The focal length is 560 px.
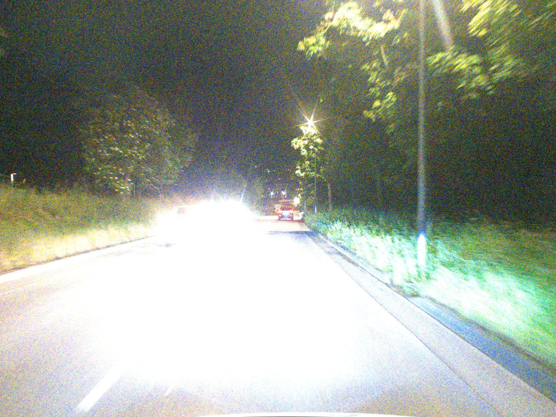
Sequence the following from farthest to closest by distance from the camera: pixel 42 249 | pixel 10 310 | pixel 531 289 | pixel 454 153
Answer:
pixel 454 153, pixel 42 249, pixel 10 310, pixel 531 289

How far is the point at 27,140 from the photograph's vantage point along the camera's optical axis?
50.3m

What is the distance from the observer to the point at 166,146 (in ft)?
101

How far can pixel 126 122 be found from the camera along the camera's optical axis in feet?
87.5

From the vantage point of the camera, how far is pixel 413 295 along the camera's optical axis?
32.0 feet

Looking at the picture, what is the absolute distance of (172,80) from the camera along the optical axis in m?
35.3

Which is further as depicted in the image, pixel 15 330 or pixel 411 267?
pixel 411 267

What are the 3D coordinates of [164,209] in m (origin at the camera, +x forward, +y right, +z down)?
(35.41, -7.15, 0.05)

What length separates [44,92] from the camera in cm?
4903

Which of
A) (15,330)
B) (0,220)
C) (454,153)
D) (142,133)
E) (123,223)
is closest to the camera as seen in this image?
(15,330)

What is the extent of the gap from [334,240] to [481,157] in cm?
888

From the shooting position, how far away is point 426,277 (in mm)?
9553

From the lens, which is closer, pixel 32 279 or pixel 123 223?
pixel 32 279

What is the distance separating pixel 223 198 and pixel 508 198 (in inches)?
1867

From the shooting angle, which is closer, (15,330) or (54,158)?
(15,330)

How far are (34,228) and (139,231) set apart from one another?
24.0 ft

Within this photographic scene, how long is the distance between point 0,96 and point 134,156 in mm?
17628

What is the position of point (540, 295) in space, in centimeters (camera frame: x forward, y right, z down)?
(573, 270, 85)

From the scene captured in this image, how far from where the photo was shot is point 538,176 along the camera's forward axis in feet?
77.1

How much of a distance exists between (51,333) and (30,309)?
1761mm

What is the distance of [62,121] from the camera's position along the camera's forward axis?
5249cm

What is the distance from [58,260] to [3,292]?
3.95 m

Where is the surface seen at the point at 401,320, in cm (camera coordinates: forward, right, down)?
(768, 169, 146)
